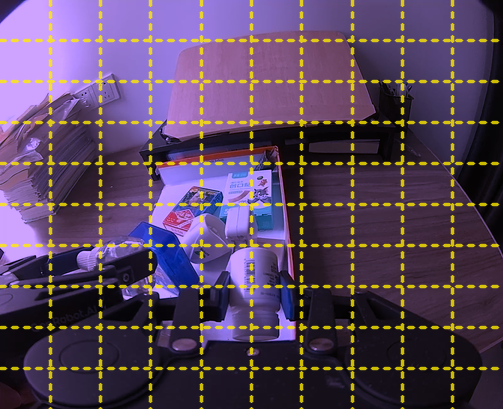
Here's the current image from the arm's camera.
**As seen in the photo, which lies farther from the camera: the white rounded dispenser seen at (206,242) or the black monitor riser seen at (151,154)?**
the black monitor riser

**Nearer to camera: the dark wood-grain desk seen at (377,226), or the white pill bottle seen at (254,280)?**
the white pill bottle

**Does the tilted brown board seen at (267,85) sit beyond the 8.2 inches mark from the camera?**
yep

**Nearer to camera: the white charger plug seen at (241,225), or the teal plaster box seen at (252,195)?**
the white charger plug

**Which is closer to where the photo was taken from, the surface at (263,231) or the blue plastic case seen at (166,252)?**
the blue plastic case seen at (166,252)

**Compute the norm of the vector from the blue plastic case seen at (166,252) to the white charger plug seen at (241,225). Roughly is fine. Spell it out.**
three inches

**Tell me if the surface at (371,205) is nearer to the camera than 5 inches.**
nope

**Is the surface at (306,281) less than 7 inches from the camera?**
nope

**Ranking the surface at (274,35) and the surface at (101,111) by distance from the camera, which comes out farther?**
the surface at (101,111)

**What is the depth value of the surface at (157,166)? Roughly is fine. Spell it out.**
sixteen inches

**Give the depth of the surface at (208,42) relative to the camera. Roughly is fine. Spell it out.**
seventeen inches

